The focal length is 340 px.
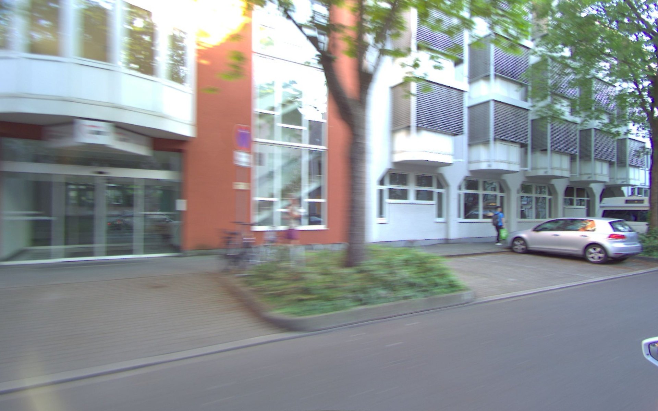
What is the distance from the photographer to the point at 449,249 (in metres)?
12.6

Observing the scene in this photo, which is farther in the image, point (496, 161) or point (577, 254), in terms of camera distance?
point (496, 161)

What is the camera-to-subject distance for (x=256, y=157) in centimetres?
1284

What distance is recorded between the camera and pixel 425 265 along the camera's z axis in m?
6.03

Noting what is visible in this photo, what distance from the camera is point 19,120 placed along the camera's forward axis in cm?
809

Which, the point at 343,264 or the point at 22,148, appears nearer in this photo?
the point at 343,264

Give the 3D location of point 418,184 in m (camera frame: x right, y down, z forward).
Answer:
(3.82, -1.01, 14.83)

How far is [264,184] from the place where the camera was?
13.1 meters

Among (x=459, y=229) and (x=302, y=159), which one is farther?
(x=459, y=229)

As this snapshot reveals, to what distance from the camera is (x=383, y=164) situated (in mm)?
13487

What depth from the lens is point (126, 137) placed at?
867 centimetres

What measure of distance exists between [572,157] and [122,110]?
2328cm

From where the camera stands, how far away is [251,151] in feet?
36.0

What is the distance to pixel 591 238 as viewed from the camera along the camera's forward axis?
1120cm

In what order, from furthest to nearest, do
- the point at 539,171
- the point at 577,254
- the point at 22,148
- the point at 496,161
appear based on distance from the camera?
the point at 539,171, the point at 496,161, the point at 577,254, the point at 22,148

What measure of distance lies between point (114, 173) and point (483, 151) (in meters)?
14.5

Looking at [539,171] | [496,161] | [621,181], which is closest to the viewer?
[496,161]

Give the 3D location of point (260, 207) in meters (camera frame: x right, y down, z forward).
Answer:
(-2.41, -0.03, 11.47)

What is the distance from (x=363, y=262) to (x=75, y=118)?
292 inches

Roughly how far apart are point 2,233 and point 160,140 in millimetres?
4630

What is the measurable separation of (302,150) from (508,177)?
11.9 meters

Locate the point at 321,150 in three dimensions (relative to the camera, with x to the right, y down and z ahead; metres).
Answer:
(-0.36, -2.05, 12.58)

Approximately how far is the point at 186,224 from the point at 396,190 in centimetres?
900
